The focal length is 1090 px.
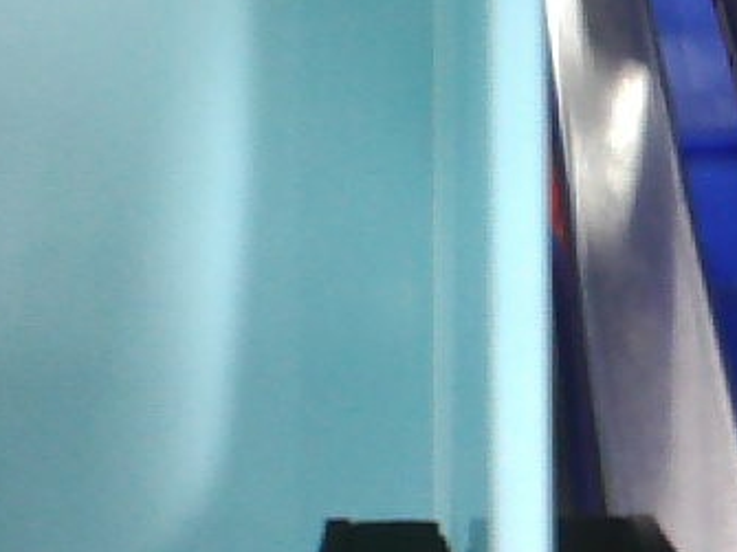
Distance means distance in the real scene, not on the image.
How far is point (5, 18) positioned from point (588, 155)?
180 millimetres

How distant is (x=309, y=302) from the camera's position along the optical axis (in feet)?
0.720

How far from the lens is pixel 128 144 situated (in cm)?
23.0

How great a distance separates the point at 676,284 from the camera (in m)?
0.305

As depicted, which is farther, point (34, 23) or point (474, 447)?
point (34, 23)

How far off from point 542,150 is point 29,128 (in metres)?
0.153

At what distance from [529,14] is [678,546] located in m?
0.189

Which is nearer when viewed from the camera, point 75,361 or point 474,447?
point 474,447

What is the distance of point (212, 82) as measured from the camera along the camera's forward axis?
227mm

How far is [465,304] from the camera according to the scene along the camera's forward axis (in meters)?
0.136

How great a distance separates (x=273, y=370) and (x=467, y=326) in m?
0.092

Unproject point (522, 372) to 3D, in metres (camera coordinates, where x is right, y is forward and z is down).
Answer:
(0.014, 0.098, 0.009)

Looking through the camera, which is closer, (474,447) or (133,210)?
(474,447)

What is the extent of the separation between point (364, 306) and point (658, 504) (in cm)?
10.4

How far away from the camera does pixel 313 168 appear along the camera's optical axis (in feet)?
0.729

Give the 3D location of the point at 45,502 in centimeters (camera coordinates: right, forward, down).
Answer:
(-6.1, 21.7, 4.4)

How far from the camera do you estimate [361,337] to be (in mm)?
215

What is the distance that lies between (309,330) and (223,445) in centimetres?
2.8

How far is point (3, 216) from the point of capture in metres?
0.231

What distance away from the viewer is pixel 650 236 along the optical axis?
12.49 inches

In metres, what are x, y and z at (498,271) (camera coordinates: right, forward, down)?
(0.012, 0.102, 0.000)
